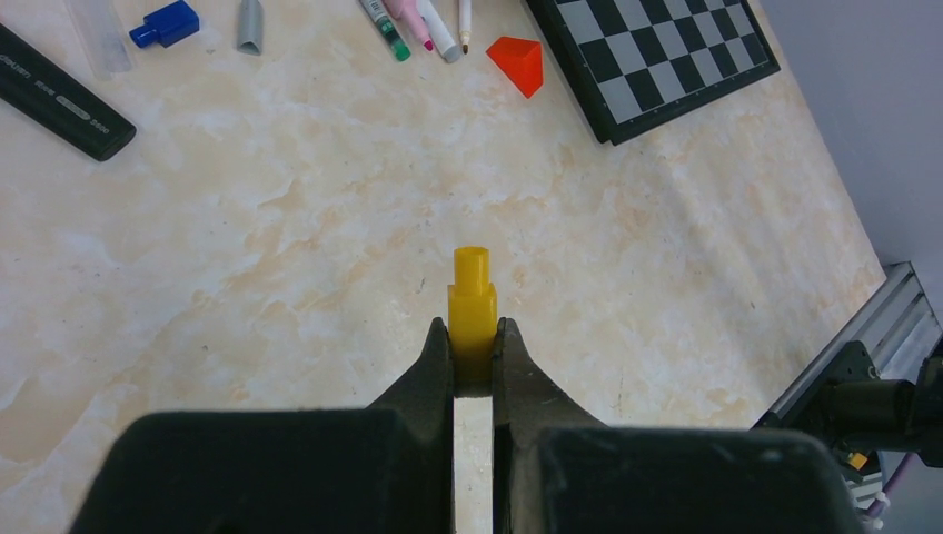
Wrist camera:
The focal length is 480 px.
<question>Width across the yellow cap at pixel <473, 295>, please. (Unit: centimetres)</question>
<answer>Around 1.2 centimetres, I'd say.</answer>
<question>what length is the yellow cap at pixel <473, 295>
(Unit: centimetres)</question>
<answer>My estimate is 3.7 centimetres.</answer>
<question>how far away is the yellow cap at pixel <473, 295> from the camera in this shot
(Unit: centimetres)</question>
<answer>It's about 12.4 centimetres away.</answer>
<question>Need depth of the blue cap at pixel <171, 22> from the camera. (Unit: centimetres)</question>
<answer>It's 25.0 centimetres away.</answer>
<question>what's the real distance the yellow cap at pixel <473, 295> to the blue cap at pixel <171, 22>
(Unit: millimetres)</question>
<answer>That's roughly 245 millimetres.</answer>
